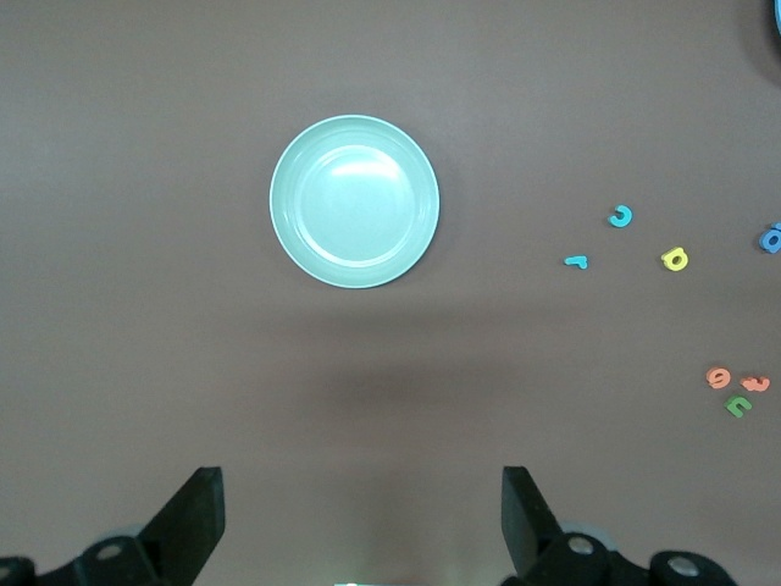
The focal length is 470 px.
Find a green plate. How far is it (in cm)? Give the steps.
Location: (354, 202)
Edge pixels: (293, 140), (415, 262)
Apparent size = √((415 − 293)² + (262 − 140)²) = 173 px
Real size ≈ 19.8 cm
Depth = focal length × real size ÷ apparent size = 470 × 19.8 ÷ 173 = 53.8 cm
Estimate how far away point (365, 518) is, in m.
0.650
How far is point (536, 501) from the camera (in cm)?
12.5
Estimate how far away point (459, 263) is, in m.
0.579
